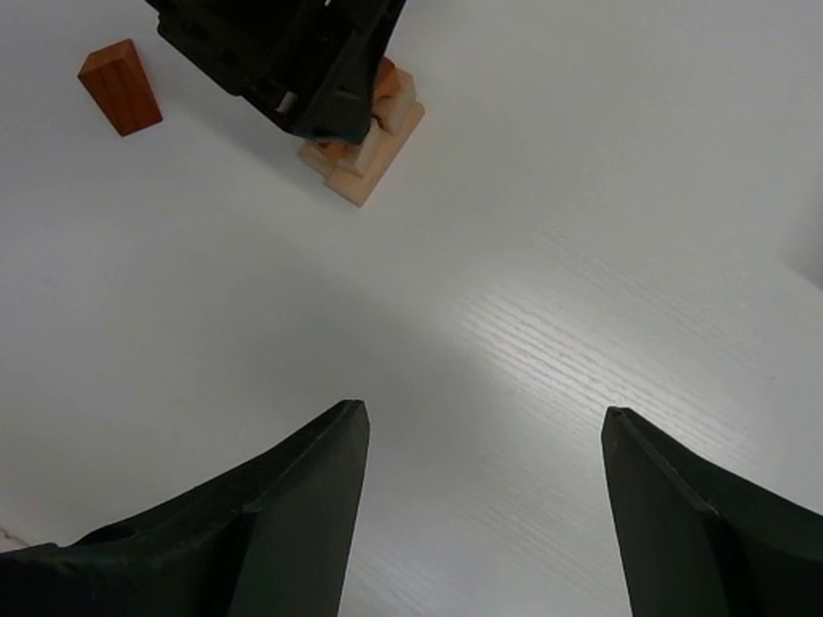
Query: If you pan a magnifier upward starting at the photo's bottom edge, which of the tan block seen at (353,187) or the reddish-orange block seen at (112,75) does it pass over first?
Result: The tan block
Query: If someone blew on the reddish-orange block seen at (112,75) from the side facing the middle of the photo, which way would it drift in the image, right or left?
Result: Left
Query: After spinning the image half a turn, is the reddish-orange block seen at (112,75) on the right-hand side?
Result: Yes
